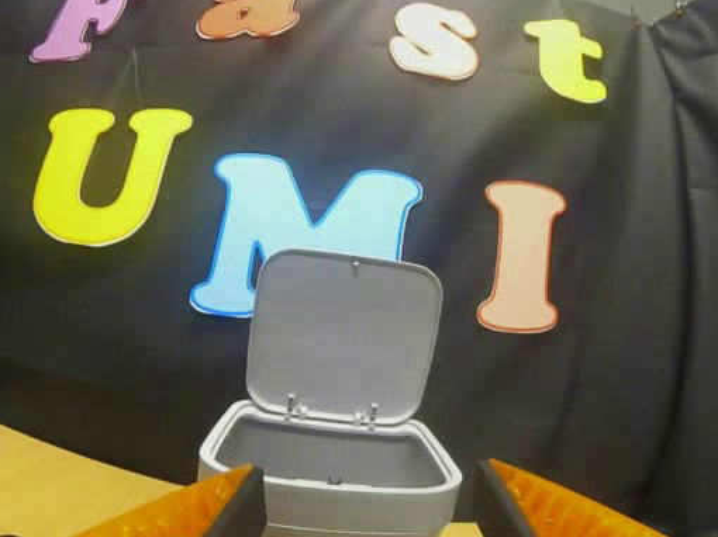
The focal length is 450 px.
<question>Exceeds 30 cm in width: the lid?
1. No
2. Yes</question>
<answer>1</answer>
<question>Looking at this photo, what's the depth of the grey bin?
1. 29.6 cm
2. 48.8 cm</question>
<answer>2</answer>
